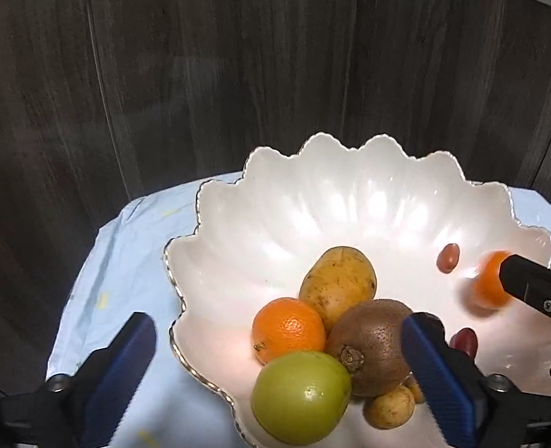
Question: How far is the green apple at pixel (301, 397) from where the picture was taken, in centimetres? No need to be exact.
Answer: 13 cm from the camera.

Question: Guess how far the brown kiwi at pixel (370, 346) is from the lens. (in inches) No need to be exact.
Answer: Around 6 in.

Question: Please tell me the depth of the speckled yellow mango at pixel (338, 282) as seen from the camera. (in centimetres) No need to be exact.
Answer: That's 20 cm.

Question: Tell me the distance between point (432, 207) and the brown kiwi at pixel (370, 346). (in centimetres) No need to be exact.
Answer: The distance is about 18 cm.

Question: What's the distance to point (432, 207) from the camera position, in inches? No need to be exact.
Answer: I'd estimate 11 in.

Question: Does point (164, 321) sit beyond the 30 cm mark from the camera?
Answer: no

